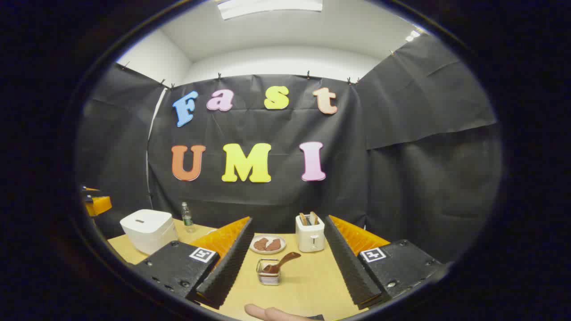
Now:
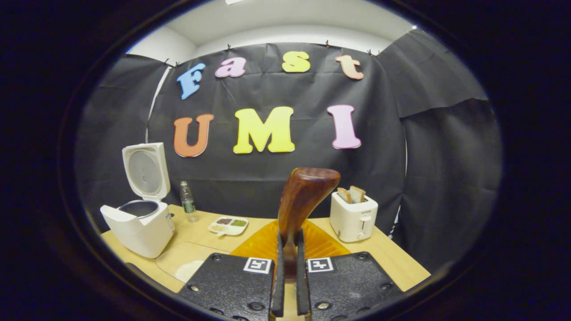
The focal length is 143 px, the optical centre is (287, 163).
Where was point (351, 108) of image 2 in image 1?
[320, 144]
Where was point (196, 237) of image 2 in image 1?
hidden
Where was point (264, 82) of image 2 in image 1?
[248, 118]
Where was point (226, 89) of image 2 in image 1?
[215, 123]
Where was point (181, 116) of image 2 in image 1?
[178, 143]
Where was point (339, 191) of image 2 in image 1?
[300, 216]
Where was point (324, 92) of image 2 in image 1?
[298, 128]
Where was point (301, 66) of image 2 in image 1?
[281, 103]
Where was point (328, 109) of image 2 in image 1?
[300, 145]
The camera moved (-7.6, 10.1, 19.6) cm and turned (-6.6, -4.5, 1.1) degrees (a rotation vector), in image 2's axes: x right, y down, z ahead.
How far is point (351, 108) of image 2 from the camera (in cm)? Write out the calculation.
Match in image 1: (320, 144)
Lens distortion: too large to triangulate
Depth: about 72.6 cm
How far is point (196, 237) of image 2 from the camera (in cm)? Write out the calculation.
Match in image 1: hidden, so can't triangulate
Depth: about 39.3 cm
